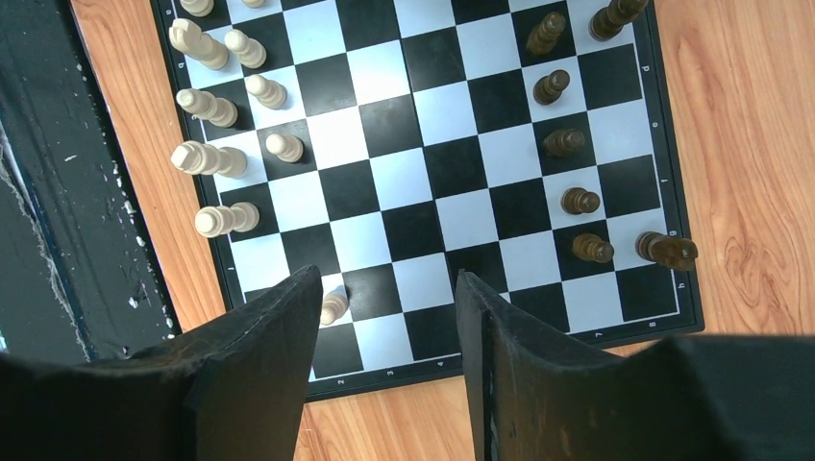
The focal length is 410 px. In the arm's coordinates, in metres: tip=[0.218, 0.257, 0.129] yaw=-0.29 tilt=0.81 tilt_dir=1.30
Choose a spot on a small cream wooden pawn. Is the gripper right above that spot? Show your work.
Small cream wooden pawn: pixel (264, 88)
Spot straight below the gripper: (399, 248)
Gap right in the image ≈ -0.070 m
Gap up in the image ≈ 0.089 m
Image right, in the arm's axes = (cos(yaw), sin(yaw)) = (cos(-0.29), sin(-0.29)) = (0.958, -0.286)
Image up, in the arm's axes = (-sin(yaw), cos(yaw)) = (0.286, 0.958)
Move = gap right * image right + gap up * image up = -0.070 * (0.958, -0.286) + 0.089 * (0.286, 0.958) = (-0.042, 0.105) m
New position = tip + move = (0.218, 0.257) + (-0.042, 0.105) = (0.176, 0.362) m
Distance to move = sqrt((-0.042)^2 + 0.105^2) = 0.113 m
Lined up (within 0.02 m)? 0.113 >= 0.02, so no
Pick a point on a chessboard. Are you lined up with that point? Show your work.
Chessboard: pixel (417, 197)
Spot straight below the gripper: (399, 248)
Gap right in the image ≈ 0.011 m
Gap up in the image ≈ 0.030 m
Image right, in the arm's axes = (cos(yaw), sin(yaw)) = (cos(-0.29), sin(-0.29)) = (0.958, -0.286)
Image up, in the arm's axes = (-sin(yaw), cos(yaw)) = (0.286, 0.958)
Move = gap right * image right + gap up * image up = 0.011 * (0.958, -0.286) + 0.030 * (0.286, 0.958) = (0.019, 0.026) m
New position = tip + move = (0.218, 0.257) + (0.019, 0.026) = (0.237, 0.283) m
Distance to move = sqrt(0.019^2 + 0.026^2) = 0.032 m
Lined up (within 0.02 m)? 0.032 >= 0.02, so no
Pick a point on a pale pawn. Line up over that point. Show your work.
Pale pawn: pixel (250, 52)
Spot straight below the gripper: (399, 248)
Gap right in the image ≈ -0.082 m
Gap up in the image ≈ 0.112 m
Image right, in the arm's axes = (cos(yaw), sin(yaw)) = (cos(-0.29), sin(-0.29)) = (0.958, -0.286)
Image up, in the arm's axes = (-sin(yaw), cos(yaw)) = (0.286, 0.958)
Move = gap right * image right + gap up * image up = -0.082 * (0.958, -0.286) + 0.112 * (0.286, 0.958) = (-0.047, 0.131) m
New position = tip + move = (0.218, 0.257) + (-0.047, 0.131) = (0.171, 0.388) m
Distance to move = sqrt((-0.047)^2 + 0.131^2) = 0.139 m
Already lined up (within 0.02 m)? 0.139 >= 0.02, so no
